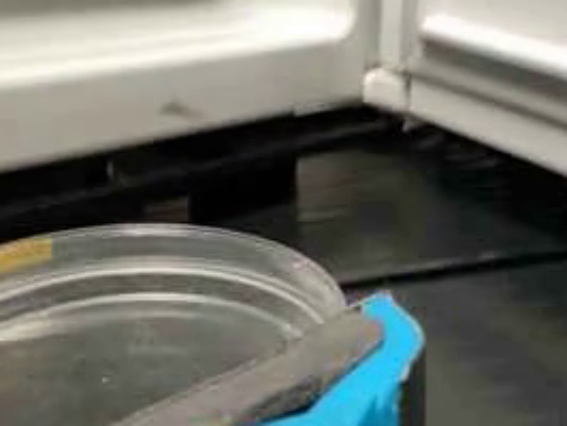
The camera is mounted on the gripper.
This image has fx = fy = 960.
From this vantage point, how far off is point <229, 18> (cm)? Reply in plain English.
Point <229, 18> sits 50.0 centimeters from the camera.
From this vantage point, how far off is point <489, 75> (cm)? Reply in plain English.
Point <489, 75> sits 39.7 centimeters from the camera.
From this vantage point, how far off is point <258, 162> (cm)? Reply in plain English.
Point <258, 162> sits 42.9 centimeters from the camera.
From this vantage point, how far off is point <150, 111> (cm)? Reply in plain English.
Point <150, 111> sits 39.1 centimeters from the camera.
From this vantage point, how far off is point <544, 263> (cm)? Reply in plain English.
Point <544, 263> sits 38.0 centimeters from the camera.
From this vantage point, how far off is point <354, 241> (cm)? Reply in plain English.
Point <354, 241> sits 40.3 centimeters from the camera.
